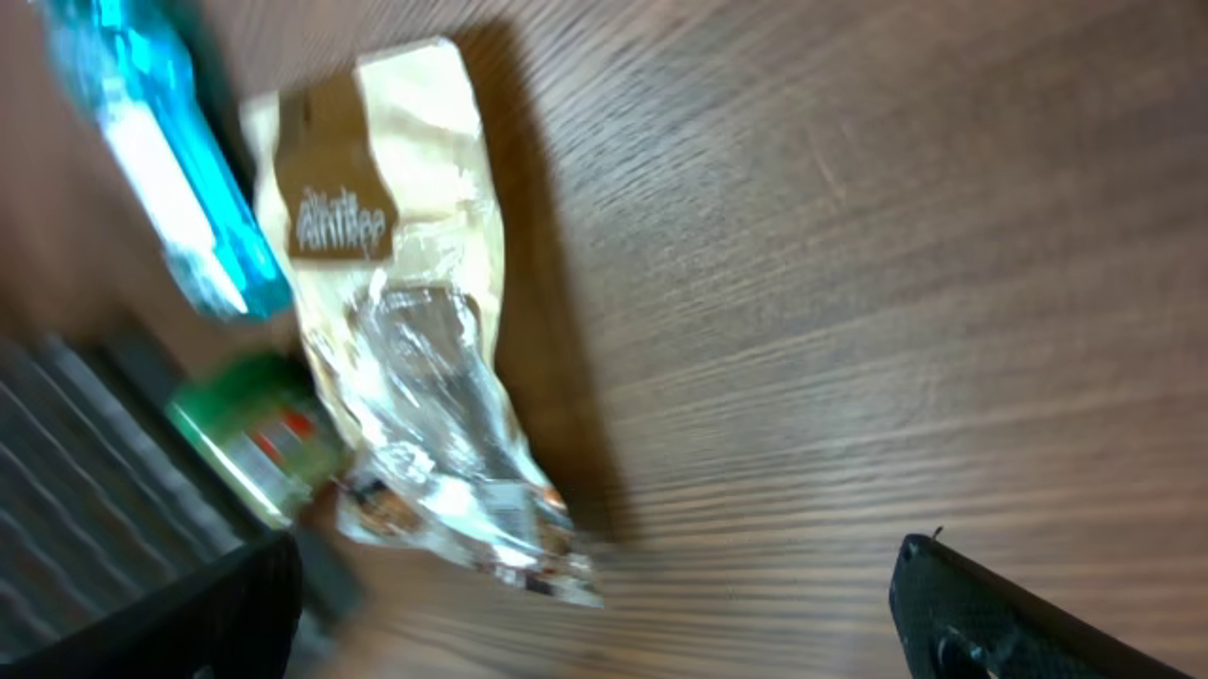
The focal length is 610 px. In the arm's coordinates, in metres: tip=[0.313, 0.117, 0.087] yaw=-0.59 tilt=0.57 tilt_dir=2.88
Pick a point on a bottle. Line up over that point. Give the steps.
Bottle: at (119, 55)
Spot straight below the gripper: (792, 288)
Error right in the image ≈ -0.272 m
Error up in the image ≈ 0.037 m
Image right, in the arm's axes = (cos(yaw), sin(yaw)) = (cos(-0.59), sin(-0.59)) = (0.831, -0.556)
Image up, in the arm's axes = (-sin(yaw), cos(yaw)) = (0.556, 0.831)
Move = error right × image right + error up × image up = -0.272 × (0.831, -0.556) + 0.037 × (0.556, 0.831) = (-0.205, 0.182) m
Goal = tip + move = (0.313, 0.117) + (-0.205, 0.182) = (0.108, 0.299) m
Distance to move = √((-0.205)² + 0.182²) = 0.274 m
Already lined up (within 0.02 m)? 0.274 ≥ 0.02, so no
